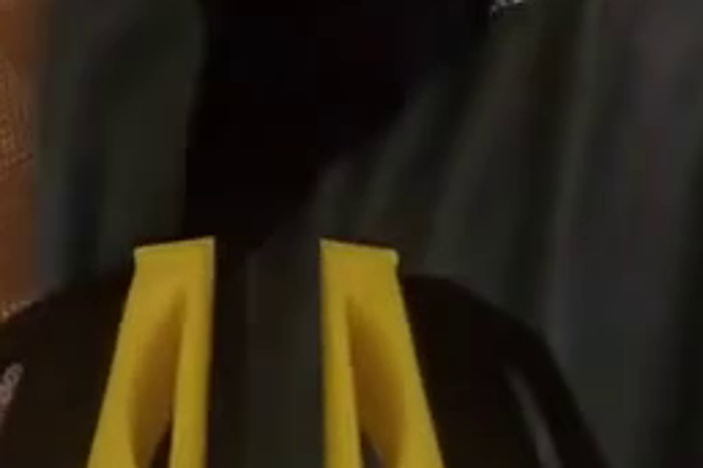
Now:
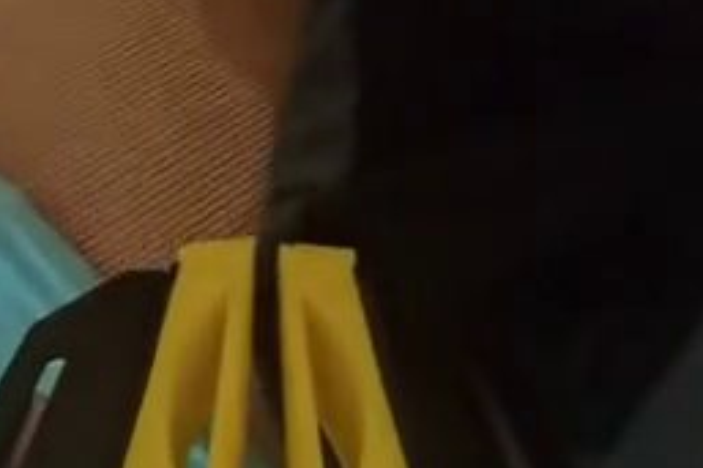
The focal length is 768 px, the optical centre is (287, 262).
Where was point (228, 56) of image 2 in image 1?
out of view
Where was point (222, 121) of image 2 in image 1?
out of view
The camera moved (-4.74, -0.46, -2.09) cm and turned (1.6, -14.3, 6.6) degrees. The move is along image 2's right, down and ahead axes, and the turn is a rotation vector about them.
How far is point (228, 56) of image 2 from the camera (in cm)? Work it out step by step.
Same point in image 1: out of view, so can't triangulate
Depth ≈ 25.0 cm
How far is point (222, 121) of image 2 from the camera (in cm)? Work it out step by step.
Same point in image 1: out of view, so can't triangulate
Depth ≈ 24.0 cm
